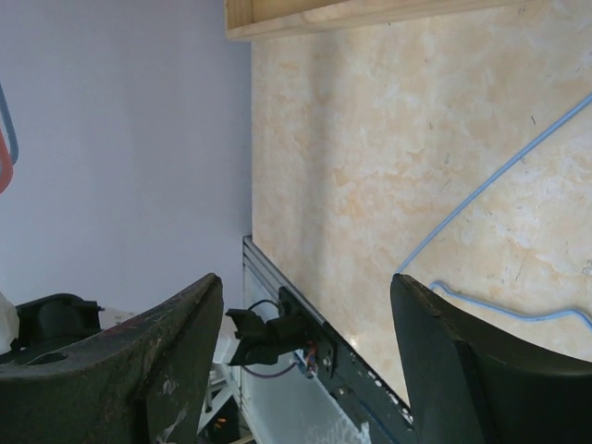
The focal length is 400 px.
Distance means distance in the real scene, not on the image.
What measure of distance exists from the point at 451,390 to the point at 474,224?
305 mm

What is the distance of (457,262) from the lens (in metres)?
0.384

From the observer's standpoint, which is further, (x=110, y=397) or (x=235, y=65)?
(x=235, y=65)

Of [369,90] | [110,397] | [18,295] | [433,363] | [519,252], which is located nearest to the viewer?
[110,397]

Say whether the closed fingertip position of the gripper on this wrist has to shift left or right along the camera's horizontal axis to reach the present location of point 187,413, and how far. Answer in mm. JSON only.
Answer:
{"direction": "left", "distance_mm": 34}

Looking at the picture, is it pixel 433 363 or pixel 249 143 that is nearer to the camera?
pixel 433 363

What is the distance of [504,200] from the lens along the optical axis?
327mm

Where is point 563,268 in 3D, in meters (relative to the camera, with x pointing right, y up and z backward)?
(0.204, -0.036, -0.291)

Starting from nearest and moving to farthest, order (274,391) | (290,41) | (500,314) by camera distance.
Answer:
1. (500,314)
2. (290,41)
3. (274,391)

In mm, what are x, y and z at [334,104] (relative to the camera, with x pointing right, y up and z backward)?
(52, 158, -534)

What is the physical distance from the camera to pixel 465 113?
0.350 meters

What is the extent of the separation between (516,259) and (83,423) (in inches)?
13.52

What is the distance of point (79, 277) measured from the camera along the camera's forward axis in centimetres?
81.7

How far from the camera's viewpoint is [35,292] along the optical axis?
79.1cm

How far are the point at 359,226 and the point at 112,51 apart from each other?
527mm

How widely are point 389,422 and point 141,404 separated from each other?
1.713 feet

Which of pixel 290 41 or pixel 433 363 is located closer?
pixel 433 363

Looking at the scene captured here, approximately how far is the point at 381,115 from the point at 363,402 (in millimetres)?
405

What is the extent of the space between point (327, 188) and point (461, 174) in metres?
0.241

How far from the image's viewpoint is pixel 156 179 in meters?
0.813

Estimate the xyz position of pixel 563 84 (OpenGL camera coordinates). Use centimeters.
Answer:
(19.1, 9.8, -27.2)

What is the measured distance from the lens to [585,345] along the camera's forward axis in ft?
0.932

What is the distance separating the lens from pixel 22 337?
47.9 cm

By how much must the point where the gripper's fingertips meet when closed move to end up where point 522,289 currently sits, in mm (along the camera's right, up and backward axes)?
(186, -35, -176)

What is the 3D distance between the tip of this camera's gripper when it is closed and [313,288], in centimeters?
53.2

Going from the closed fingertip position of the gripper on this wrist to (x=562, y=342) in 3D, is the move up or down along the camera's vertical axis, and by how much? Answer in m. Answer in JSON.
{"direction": "down", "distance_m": 0.073}

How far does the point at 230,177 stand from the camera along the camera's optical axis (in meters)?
0.878
